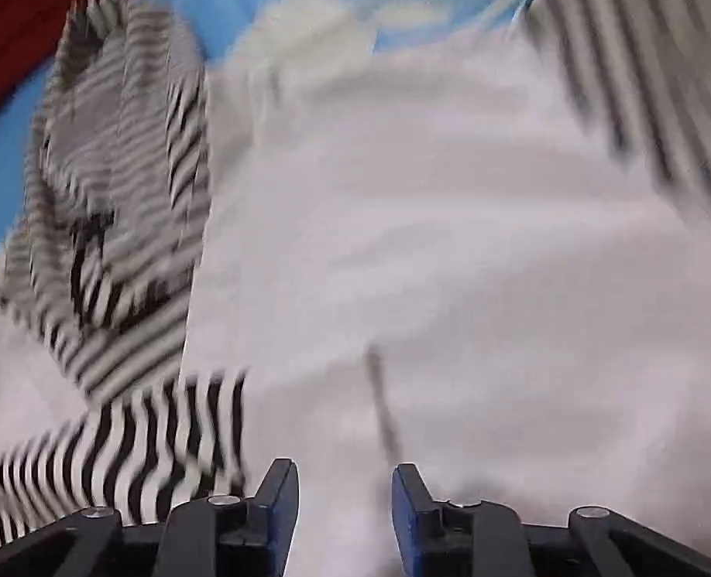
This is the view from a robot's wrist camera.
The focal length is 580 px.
point (486, 315) depth estimate ... 21.7 centimetres
point (613, 425) or point (334, 179) in front ... point (613, 425)
point (619, 246) / point (320, 76) distance ... 19.8 centimetres
point (237, 11) camera distance ... 43.5 centimetres
distance from camera to point (320, 76) ... 32.1 centimetres
